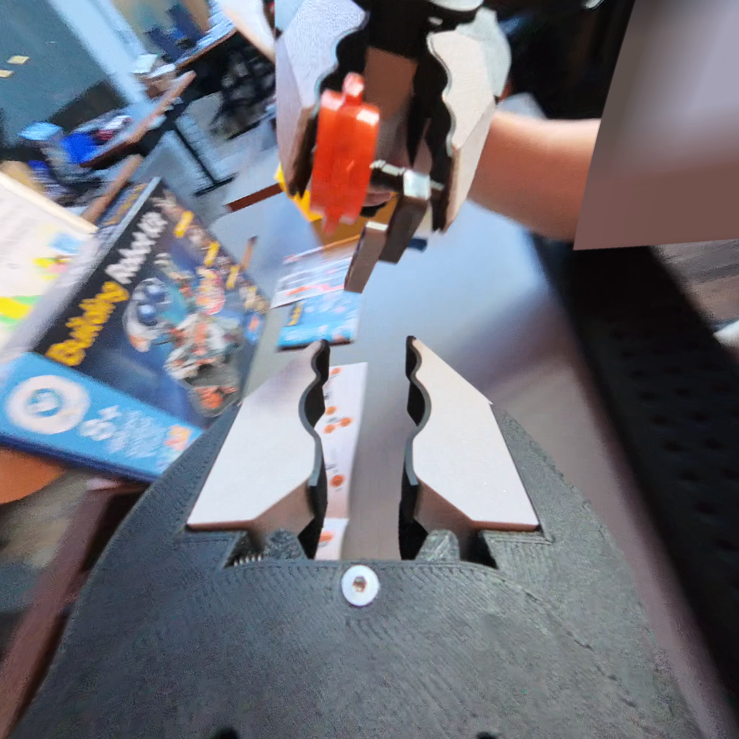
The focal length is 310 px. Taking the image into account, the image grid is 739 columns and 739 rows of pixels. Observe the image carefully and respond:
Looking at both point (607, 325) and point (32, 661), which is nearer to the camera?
point (607, 325)

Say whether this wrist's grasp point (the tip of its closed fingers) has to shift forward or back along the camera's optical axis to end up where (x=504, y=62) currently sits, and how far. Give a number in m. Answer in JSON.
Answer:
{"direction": "back", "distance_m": 0.020}

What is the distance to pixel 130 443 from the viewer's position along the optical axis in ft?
0.951

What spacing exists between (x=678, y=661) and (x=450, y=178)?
1.021ft

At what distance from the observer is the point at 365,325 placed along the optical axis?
43.7 cm

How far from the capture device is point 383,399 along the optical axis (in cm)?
36.5

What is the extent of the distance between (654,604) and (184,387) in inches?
17.72

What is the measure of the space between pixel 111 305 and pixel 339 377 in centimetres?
24.4

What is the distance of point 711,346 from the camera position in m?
0.257

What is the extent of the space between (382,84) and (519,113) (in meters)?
0.589

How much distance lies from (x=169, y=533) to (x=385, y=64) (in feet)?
0.677

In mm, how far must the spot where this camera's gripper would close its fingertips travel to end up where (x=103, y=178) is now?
2450

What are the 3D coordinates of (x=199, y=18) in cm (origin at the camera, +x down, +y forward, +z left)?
(-513.8, 454.1, 248.3)

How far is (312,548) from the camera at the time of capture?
11.50 inches

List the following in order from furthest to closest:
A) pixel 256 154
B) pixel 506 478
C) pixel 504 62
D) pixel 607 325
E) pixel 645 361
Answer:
1. pixel 256 154
2. pixel 607 325
3. pixel 645 361
4. pixel 504 62
5. pixel 506 478

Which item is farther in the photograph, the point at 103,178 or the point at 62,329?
the point at 103,178

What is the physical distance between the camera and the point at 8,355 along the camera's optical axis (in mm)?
240

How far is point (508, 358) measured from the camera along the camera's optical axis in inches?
13.25

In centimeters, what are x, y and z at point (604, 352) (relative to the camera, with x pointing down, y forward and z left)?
(-1.5, 28.5, -21.5)

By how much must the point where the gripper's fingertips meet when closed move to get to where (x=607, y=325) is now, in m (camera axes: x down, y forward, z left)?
(-0.027, 0.143, -0.228)

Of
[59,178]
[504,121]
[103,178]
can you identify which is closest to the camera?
[504,121]

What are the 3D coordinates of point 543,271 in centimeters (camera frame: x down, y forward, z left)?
(-12.0, 37.7, -21.2)

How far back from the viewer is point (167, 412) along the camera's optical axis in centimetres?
32.9

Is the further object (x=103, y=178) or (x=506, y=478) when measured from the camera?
(x=103, y=178)

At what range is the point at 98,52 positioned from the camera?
4.324m

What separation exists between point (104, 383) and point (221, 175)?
12.513ft

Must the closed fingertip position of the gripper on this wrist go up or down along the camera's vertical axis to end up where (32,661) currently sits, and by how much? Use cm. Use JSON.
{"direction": "down", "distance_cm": 34.0}
